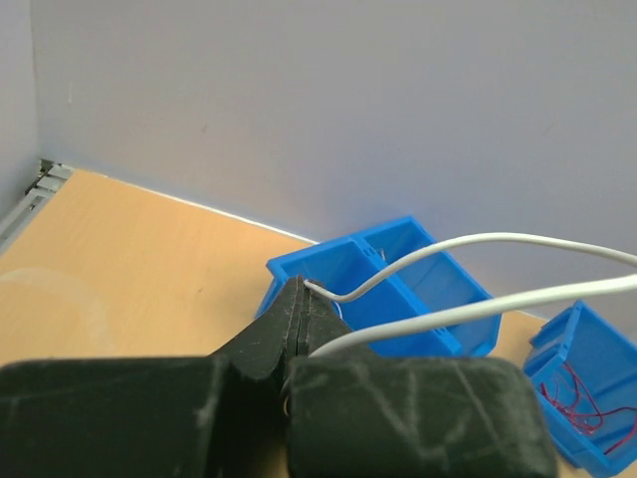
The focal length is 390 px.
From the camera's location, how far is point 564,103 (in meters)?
0.514

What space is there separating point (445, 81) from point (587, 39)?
6.61 inches

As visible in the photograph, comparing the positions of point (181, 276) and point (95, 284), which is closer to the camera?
point (95, 284)

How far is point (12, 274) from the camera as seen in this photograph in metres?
0.423

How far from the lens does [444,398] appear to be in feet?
0.105

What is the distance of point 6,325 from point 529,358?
2.469ft

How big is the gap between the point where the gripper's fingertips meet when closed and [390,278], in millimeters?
371

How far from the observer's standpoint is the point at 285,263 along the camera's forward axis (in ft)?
1.463

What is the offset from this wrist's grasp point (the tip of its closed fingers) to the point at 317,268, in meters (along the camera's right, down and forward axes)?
(0.000, 0.015, 0.364)

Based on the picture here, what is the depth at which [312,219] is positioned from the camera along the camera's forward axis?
0.649 meters

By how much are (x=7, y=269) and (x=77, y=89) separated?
0.245m

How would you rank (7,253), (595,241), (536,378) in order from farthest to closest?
(595,241)
(536,378)
(7,253)

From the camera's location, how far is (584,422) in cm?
62.3

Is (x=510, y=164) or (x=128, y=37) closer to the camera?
(x=128, y=37)

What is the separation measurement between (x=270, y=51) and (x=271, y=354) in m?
0.475

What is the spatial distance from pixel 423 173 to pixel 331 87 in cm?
19.2

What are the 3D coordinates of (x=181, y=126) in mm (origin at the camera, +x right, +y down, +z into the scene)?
(-195, -164, 540)

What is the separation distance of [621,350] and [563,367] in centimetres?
9.7

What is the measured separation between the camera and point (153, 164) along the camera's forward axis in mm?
579

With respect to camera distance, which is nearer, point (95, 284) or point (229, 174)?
point (95, 284)

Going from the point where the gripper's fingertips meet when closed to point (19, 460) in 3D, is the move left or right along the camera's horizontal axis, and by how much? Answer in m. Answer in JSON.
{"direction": "left", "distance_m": 0.017}

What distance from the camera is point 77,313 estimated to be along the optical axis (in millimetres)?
423

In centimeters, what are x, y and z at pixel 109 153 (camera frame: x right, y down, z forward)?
(-31.0, -13.3, 56.8)

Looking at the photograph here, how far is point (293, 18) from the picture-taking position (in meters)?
0.449

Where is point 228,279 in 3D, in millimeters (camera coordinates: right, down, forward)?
(-129, 48, 541)

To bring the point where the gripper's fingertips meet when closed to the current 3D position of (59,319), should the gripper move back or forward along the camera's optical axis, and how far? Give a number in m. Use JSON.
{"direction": "forward", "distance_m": 0.260}

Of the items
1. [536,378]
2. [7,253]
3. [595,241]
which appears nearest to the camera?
[7,253]
